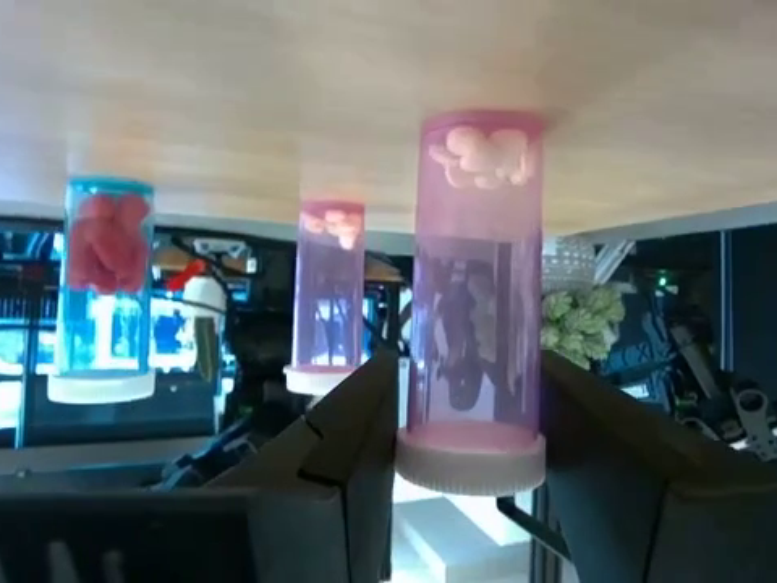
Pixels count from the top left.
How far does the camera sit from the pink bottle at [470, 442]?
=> 8.7 cm.
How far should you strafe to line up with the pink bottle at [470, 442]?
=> Left by 0.3 cm.
